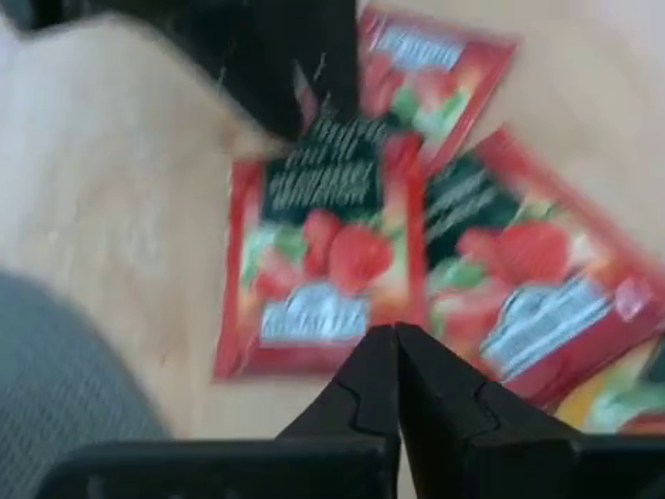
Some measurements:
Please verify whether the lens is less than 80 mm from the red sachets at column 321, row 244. nope
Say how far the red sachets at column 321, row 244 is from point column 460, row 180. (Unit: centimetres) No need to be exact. 5 cm
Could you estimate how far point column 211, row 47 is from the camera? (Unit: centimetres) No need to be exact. 14 cm
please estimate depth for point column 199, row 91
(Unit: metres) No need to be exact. 0.20 m
